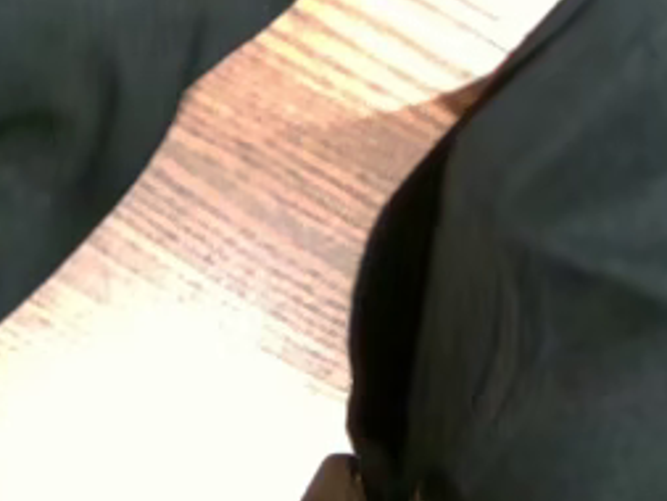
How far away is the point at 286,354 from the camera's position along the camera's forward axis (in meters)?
0.224

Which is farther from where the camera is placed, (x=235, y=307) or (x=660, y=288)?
(x=235, y=307)

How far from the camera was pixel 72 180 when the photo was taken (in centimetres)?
20.0

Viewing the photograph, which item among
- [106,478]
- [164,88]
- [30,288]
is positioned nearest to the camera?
[164,88]

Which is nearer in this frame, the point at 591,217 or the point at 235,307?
the point at 591,217

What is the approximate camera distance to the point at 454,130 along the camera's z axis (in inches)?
7.93

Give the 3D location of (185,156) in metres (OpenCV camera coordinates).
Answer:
(-0.036, -0.023, 0.211)

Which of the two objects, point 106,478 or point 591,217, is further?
point 106,478

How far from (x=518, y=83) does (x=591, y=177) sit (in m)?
0.028

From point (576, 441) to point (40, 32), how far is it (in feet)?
0.516

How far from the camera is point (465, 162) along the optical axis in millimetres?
201

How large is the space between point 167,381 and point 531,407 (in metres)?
0.094

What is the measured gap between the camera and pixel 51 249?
210 mm

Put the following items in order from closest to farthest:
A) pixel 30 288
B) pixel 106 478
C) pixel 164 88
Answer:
pixel 164 88 → pixel 30 288 → pixel 106 478

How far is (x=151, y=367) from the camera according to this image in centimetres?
22.8

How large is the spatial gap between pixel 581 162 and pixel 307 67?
68mm

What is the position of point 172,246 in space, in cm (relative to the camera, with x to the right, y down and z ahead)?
(-4.0, -0.1, 21.8)

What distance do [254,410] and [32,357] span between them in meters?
0.059

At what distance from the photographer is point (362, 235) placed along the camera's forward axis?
212 mm

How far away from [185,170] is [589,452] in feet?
0.397

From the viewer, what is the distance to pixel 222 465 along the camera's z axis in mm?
235

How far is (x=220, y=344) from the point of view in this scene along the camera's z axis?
22.4 cm

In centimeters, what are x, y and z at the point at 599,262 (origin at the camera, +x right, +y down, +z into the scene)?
(6.3, 0.3, 20.0)
